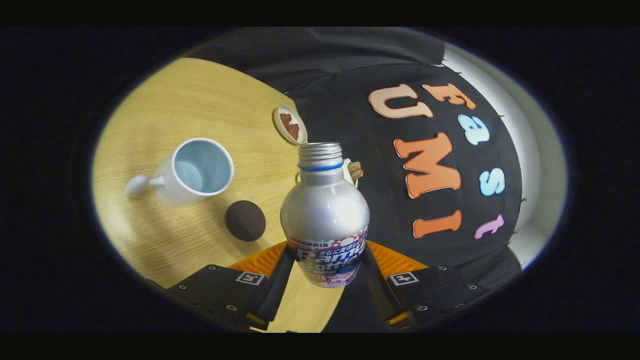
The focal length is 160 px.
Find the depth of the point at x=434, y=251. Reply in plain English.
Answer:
Somewhere near 64.6 cm.
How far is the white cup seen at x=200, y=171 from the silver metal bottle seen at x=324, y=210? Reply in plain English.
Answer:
They're about 21.1 cm apart.
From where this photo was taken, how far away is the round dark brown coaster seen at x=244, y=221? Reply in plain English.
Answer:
I'd estimate 28.5 cm.
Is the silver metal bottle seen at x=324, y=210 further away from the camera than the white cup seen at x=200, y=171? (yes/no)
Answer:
no
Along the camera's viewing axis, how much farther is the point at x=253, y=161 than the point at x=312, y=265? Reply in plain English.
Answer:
26.8 cm.
